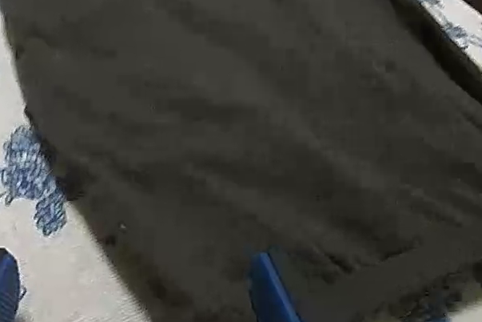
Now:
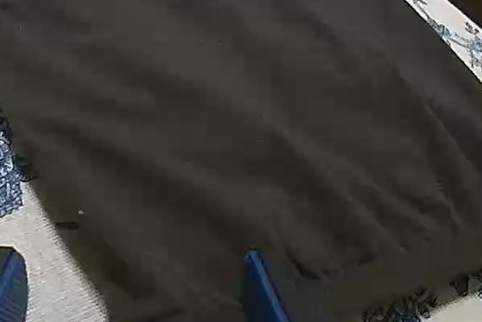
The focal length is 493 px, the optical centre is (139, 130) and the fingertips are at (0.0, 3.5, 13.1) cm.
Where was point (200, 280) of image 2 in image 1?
[234, 288]
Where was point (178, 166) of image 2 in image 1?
[210, 180]
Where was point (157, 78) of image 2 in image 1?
[185, 97]
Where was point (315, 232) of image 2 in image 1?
[342, 234]
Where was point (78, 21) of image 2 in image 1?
[107, 46]
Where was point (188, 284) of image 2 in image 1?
[222, 292]
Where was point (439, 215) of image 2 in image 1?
[460, 213]
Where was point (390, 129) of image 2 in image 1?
[411, 133]
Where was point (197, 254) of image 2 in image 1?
[231, 263]
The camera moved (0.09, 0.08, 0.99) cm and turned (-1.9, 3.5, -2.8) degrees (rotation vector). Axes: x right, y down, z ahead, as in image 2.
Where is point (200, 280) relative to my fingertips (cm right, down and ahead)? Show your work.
Match in image 1: (234, 288)
Lens distortion: too large to triangulate
Depth by eye ≈ 12.4 cm
Right of the camera = (x - centre x) × depth / focal length = (200 - 139) × 12.4 / 493 = 1.5 cm
Down from the camera = (y - centre y) × depth / focal length = (280 - 130) × 12.4 / 493 = 3.8 cm
From the fingertips = (right, down, depth) - fingertips = (1.5, 3.8, 12.4) - (0.0, 3.5, 13.1) = (1.5, 0.3, -0.7) cm
If I closed now, would that point be between the fingertips? yes
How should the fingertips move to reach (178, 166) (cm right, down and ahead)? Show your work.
Match in image 1: (210, 180)
Lens distortion: small
Corrected for the turn = (210, 180) rotated by (1.9, -3.5, 2.8) degrees = (177, 166)
Disparity in x = 177 - 178 = -1 px, too small to triangulate
Depth by eye ≈ 14.3 cm
Right of the camera = (x - centre x) × depth / focal length = (178 - 139) × 14.3 / 493 = 1.1 cm
Down from the camera = (y - centre y) × depth / focal length = (166 - 130) × 14.3 / 493 = 1.0 cm
From the fingertips = (right, down, depth) - fingertips = (1.1, 1.0, 14.3) - (0.0, 3.5, 13.1) = (1.1, -2.5, 1.2) cm
If I closed now, would that point be between the fingertips? no
